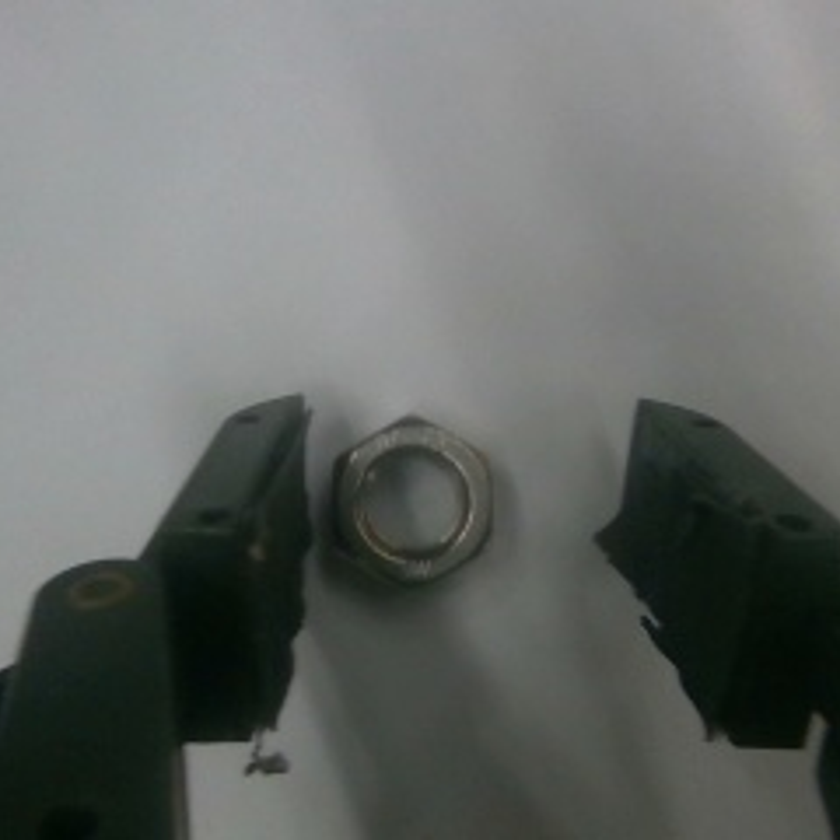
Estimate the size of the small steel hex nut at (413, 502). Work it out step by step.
Real size ≈ 2.4 cm
Endpoints: (413, 418), (413, 582)
Size in pixels = 582 - 418 = 164 px
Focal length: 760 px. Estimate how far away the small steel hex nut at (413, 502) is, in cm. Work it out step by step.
Distance from the camera = focal length × real size / size in pixels = 760 × 2.4 / 164 = 11.1 cm
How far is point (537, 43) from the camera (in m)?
0.120
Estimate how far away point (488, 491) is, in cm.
11.0
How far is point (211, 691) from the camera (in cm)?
7.1
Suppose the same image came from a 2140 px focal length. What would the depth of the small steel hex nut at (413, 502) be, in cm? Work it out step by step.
Distance from the camera = focal length × real size / size in pixels = 2140 × 2.4 / 164 = 31.3 cm
